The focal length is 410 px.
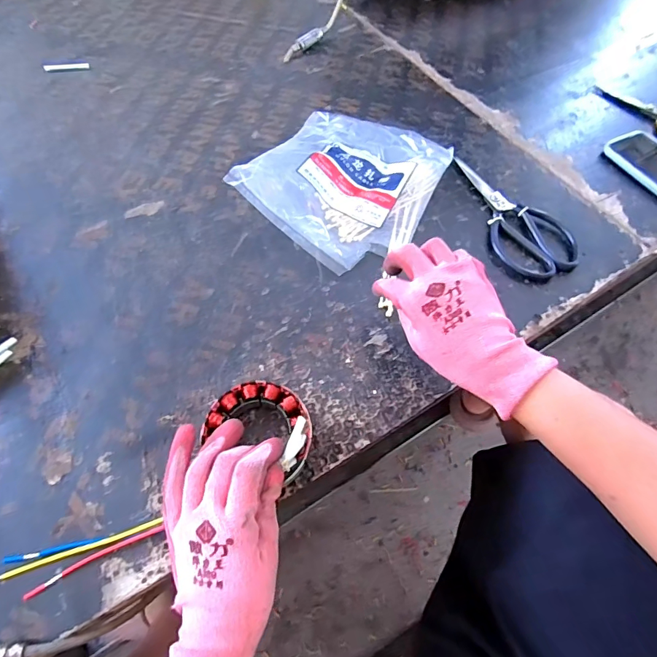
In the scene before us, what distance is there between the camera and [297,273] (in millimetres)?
450

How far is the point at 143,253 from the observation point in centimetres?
45.0

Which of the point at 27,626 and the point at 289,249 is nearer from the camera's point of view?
the point at 27,626

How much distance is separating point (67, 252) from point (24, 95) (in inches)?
12.64

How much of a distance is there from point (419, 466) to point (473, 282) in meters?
0.68

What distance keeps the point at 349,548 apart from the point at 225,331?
0.61 metres

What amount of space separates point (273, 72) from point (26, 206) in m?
0.40

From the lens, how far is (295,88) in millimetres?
605

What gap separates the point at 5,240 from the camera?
0.45 metres

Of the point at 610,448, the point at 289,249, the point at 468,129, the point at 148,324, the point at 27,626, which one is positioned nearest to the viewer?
the point at 610,448

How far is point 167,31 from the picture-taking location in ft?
2.19

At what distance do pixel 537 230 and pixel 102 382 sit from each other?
0.49 m

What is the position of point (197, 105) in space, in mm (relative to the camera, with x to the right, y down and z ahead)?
(-191, -324, 576)

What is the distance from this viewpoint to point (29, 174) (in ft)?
1.64

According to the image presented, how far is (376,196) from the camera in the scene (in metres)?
0.48

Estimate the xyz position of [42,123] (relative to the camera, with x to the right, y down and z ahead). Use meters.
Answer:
(-0.393, -0.283, 0.545)

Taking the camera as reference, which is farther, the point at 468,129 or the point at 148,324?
the point at 468,129

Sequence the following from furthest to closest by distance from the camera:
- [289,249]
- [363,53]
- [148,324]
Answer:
1. [363,53]
2. [289,249]
3. [148,324]

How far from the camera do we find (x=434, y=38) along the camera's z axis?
2.271 ft

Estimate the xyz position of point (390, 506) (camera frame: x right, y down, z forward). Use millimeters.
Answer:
(128, 365, 890)

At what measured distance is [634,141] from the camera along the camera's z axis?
0.56 m

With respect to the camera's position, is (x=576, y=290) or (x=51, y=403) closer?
(x=51, y=403)

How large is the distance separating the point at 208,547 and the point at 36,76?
710 mm
